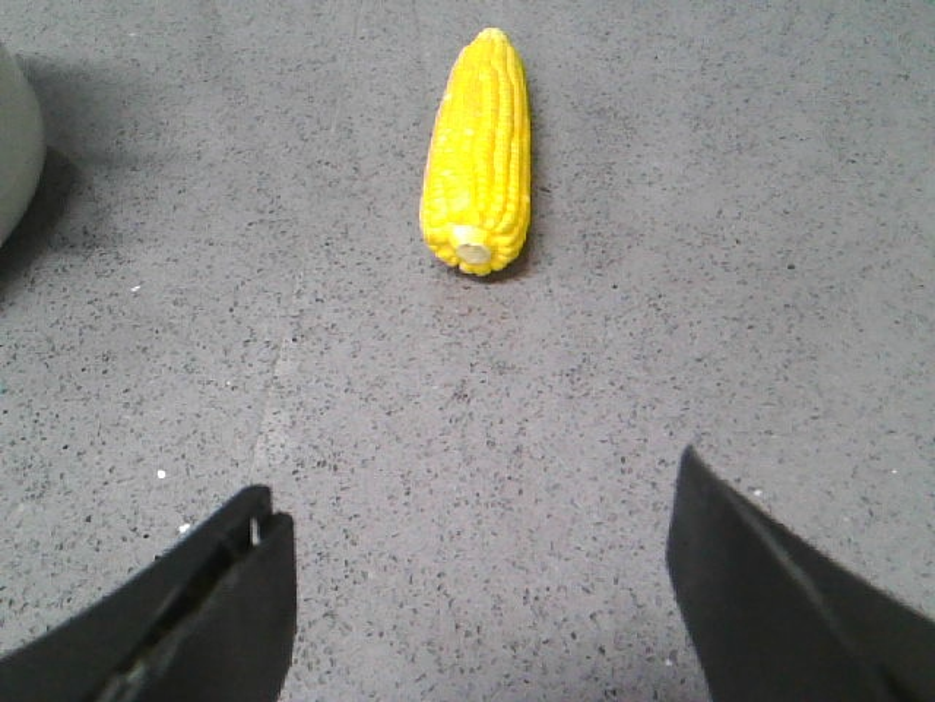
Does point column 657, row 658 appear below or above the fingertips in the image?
Below.
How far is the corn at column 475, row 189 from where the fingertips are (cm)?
22.8cm.
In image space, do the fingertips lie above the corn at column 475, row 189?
No.
